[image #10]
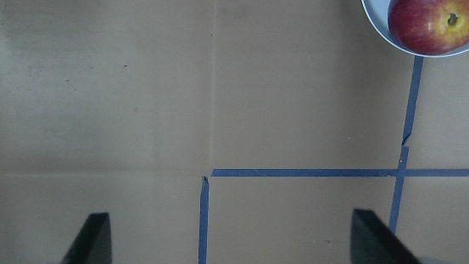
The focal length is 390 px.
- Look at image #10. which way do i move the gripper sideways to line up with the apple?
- Right
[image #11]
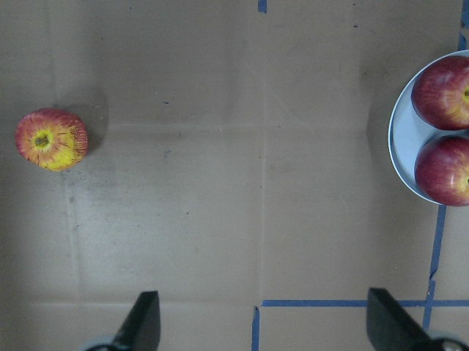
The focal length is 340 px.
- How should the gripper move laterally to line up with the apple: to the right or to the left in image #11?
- Left
